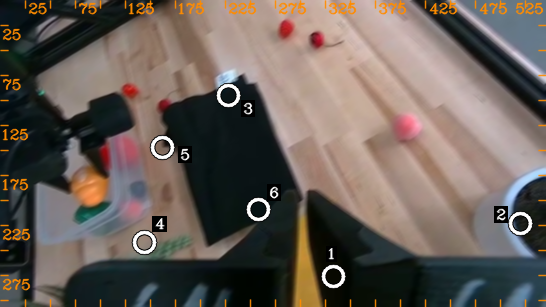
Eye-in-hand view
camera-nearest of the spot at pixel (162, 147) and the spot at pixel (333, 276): spot at pixel (333, 276)
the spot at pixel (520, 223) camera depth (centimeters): 23.6
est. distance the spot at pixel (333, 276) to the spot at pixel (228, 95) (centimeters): 41.0
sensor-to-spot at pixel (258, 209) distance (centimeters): 36.0
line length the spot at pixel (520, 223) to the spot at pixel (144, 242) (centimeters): 44.0
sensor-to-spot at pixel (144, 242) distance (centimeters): 40.1
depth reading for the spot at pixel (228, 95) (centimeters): 45.0
